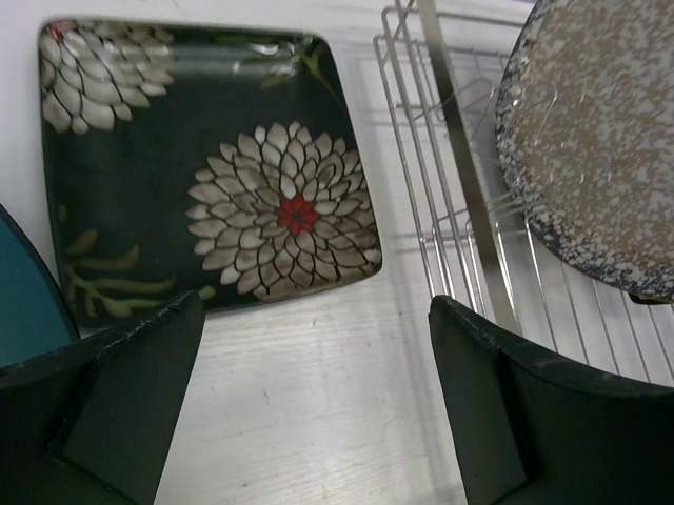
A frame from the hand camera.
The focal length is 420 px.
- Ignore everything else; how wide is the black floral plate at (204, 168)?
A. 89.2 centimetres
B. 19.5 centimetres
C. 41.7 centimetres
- B. 19.5 centimetres
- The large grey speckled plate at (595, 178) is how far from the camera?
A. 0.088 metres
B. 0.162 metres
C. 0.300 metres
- C. 0.300 metres
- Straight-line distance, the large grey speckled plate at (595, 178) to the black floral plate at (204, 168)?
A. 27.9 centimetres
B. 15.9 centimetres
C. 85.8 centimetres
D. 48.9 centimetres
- A. 27.9 centimetres
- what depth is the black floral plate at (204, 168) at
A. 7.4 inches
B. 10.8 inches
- B. 10.8 inches
